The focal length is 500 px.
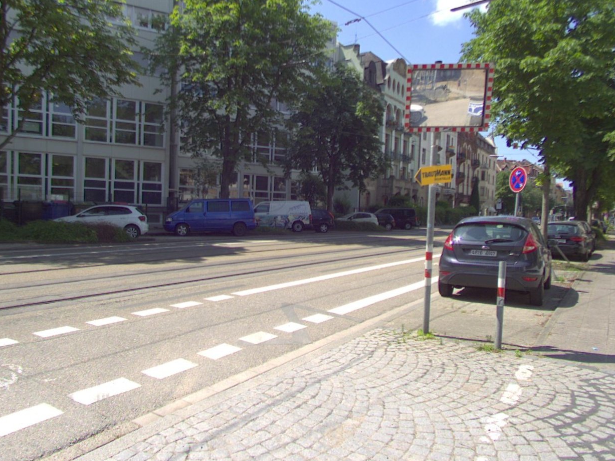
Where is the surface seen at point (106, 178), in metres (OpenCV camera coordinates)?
(-12.61, -3.15, 30.29)

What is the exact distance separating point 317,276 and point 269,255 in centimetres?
546

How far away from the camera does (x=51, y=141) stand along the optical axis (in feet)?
93.6

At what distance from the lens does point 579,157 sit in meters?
14.8

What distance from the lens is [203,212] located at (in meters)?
24.9

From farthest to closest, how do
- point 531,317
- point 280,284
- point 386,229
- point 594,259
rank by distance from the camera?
point 386,229
point 594,259
point 280,284
point 531,317

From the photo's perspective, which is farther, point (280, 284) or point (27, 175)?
point (27, 175)

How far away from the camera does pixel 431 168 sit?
77705mm

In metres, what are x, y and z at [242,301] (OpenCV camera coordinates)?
(-1.05, 1.11, 7.98)

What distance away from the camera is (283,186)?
4447cm

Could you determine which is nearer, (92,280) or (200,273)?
(92,280)

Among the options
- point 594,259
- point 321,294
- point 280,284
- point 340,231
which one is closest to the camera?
point 321,294

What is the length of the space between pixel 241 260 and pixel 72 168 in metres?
19.5

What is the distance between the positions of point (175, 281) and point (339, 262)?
21.8ft

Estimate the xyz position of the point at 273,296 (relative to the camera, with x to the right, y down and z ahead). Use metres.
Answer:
(-0.61, 1.11, 8.70)

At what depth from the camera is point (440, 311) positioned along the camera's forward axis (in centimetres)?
823

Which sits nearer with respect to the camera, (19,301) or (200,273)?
(19,301)

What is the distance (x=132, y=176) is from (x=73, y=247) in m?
15.4

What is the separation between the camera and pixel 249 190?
42076 mm

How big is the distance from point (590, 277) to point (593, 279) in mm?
563

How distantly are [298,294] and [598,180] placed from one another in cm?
2821

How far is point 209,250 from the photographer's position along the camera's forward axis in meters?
18.4

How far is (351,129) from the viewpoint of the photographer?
35.0 meters
